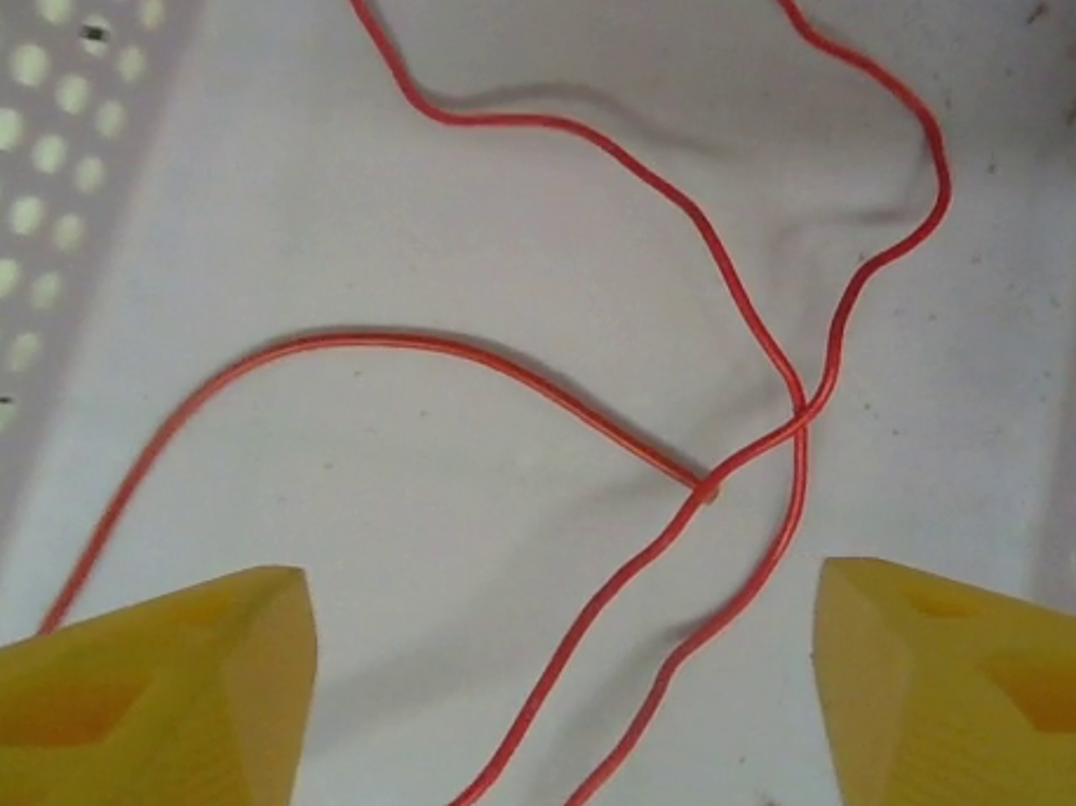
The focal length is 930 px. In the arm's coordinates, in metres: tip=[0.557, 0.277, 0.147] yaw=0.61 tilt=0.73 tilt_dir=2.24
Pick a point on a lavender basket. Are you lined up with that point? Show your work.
Lavender basket: pixel (5, 165)
Where the gripper would land if lowered straight down: (589, 561)
Offset right in the picture ≈ -0.119 m
Offset up in the picture ≈ 0.082 m
Picture right, in the arm's axes = (cos(yaw), sin(yaw)) = (cos(0.61), sin(0.61)) = (0.820, 0.573)
Picture up, in the arm's axes = (-sin(yaw), cos(yaw)) = (-0.573, 0.820)
Move = offset right * picture right + offset up * picture up = -0.119 * (0.820, 0.573) + 0.082 * (-0.573, 0.820) = (-0.145, -0.001) m
New position = tip + move = (0.557, 0.277) + (-0.145, -0.001) = (0.412, 0.276) m
Length of the move = sqrt((-0.145)^2 + (-0.001)^2) = 0.145 m
Lined up (within 0.02 m)? 0.145 >= 0.02, so no
